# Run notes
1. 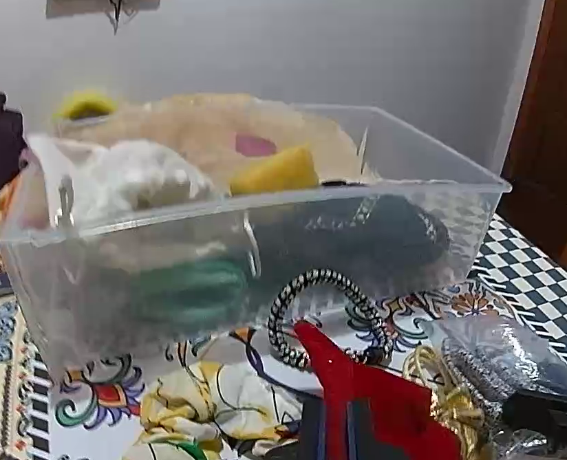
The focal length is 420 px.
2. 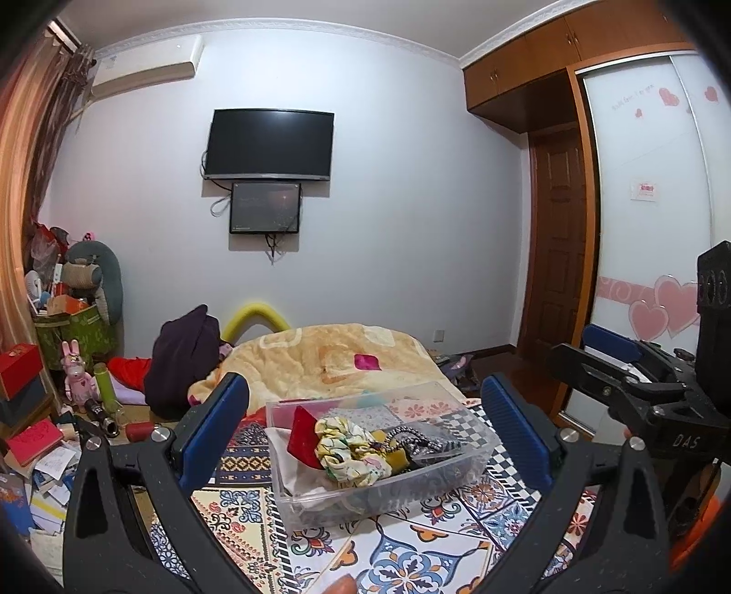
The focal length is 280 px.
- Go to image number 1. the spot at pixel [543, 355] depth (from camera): 0.154m
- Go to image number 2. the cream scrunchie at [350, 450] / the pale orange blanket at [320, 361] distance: 0.635m
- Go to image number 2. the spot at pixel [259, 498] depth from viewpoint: 0.250m
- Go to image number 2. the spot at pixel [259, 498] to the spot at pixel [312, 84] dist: 1.958m
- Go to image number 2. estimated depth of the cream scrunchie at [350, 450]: 0.239m
